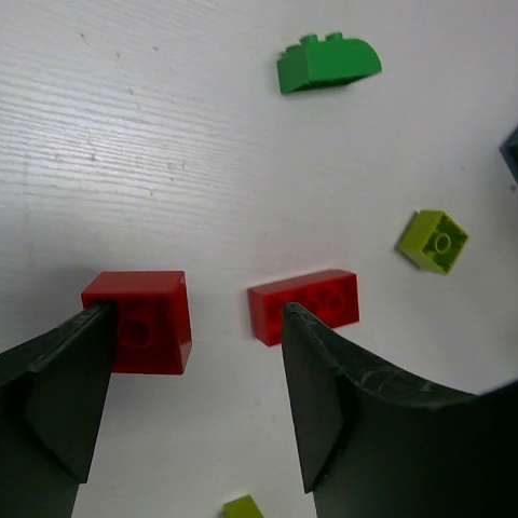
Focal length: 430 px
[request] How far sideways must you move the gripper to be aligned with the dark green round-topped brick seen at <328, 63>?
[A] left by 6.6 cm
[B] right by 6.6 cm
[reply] [B]
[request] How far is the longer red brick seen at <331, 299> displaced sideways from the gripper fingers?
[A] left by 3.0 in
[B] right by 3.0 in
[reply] [B]
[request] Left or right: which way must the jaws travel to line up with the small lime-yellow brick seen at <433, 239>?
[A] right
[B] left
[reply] [A]
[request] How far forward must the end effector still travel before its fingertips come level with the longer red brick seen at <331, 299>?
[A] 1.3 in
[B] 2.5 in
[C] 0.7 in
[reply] [B]
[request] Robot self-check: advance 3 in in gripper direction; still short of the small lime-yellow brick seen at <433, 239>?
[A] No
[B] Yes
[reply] [B]
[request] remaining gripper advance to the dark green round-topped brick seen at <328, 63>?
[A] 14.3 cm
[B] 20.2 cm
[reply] [A]
